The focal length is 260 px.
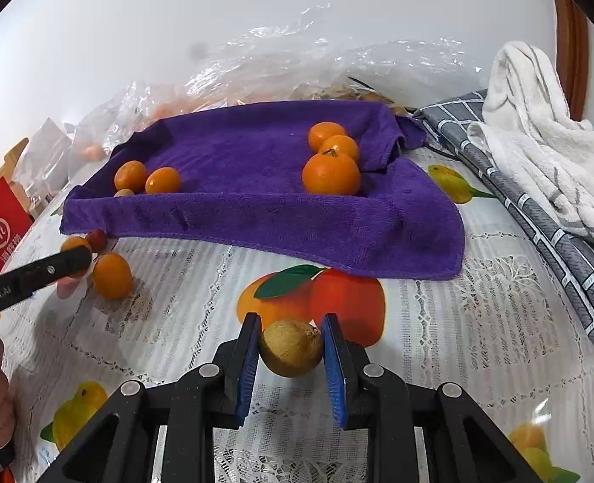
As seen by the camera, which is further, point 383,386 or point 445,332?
point 445,332

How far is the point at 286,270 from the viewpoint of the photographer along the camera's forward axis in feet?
0.523

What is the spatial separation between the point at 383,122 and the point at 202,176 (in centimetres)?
19.2

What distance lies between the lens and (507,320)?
0.113 m

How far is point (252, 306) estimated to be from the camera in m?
0.144

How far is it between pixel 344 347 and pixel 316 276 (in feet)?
0.232

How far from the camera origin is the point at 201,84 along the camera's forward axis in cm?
33.2

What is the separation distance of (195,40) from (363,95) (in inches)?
12.39

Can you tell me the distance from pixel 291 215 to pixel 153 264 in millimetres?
111

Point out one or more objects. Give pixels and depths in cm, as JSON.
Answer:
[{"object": "small brownish-yellow fruit", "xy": [291, 348], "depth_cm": 9.4}]

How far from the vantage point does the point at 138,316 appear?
5.71 inches

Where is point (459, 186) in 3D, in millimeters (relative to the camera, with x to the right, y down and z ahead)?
(152, -53, 207)

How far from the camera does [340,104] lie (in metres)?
0.279

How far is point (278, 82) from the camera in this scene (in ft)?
1.034

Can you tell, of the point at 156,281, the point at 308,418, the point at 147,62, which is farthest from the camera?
the point at 147,62

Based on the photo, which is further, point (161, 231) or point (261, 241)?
point (161, 231)

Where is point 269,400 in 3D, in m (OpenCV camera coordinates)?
(-0.013, 0.074, 0.106)

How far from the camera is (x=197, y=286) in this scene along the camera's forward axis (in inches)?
6.21
